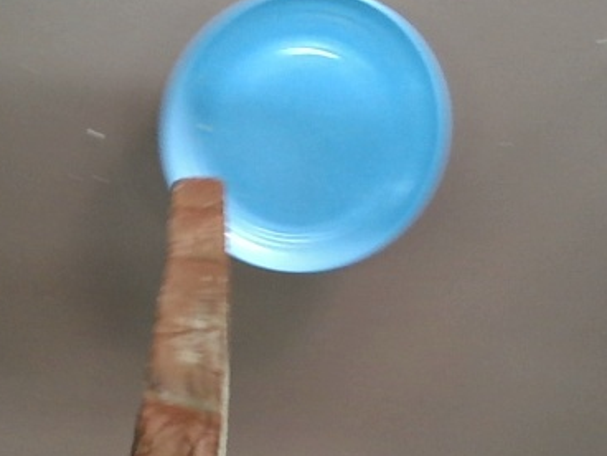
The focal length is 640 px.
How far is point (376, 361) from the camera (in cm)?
56.2
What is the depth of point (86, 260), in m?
0.515
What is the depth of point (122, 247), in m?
0.510
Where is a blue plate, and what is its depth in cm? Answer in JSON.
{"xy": [309, 99], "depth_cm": 45.5}
